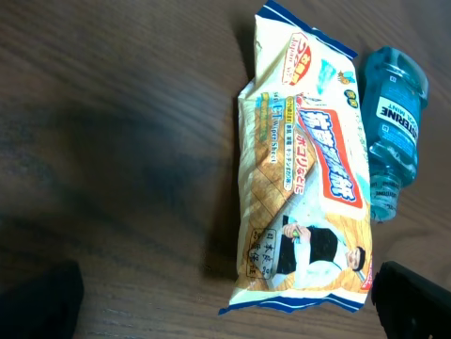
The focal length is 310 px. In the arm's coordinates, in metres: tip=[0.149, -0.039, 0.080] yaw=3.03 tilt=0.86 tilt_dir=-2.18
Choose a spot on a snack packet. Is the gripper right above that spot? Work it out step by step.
Snack packet: pixel (303, 260)
Going straight down, the gripper lands at: (143, 267)
Offset right in the picture ≈ 0.077 m
Offset up in the picture ≈ 0.006 m
Picture right, in the arm's axes = (cos(yaw), sin(yaw)) = (cos(3.03), sin(3.03)) = (-0.994, 0.111)
Picture up, in the arm's axes = (-sin(yaw), cos(yaw)) = (-0.111, -0.994)
Move = offset right × picture right + offset up × picture up = 0.077 × (-0.994, 0.111) + 0.006 × (-0.111, -0.994) = (-0.077, 0.003) m
Goal = tip + move = (0.149, -0.039) + (-0.077, 0.003) = (0.072, -0.036) m
Length of the move = √((-0.077)² + 0.003²) = 0.077 m
Lined up (within 0.02 m)? 0.077 ≥ 0.02, so no
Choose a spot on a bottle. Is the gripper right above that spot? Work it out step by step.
Bottle: pixel (396, 88)
Going straight down, the gripper lands at: (143, 267)
Offset right in the picture ≈ 0.213 m
Offset up in the picture ≈ 0.159 m
Picture right, in the arm's axes = (cos(yaw), sin(yaw)) = (cos(3.03), sin(3.03)) = (-0.994, 0.111)
Picture up, in the arm's axes = (-sin(yaw), cos(yaw)) = (-0.111, -0.994)
Move = offset right × picture right + offset up × picture up = 0.213 × (-0.994, 0.111) + 0.159 × (-0.111, -0.994) = (-0.229, -0.134) m
Goal = tip + move = (0.149, -0.039) + (-0.229, -0.134) = (-0.080, -0.173) m
Length of the move = √((-0.229)² + (-0.134)²) = 0.265 m
Lined up (within 0.02 m)? 0.265 ≥ 0.02, so no
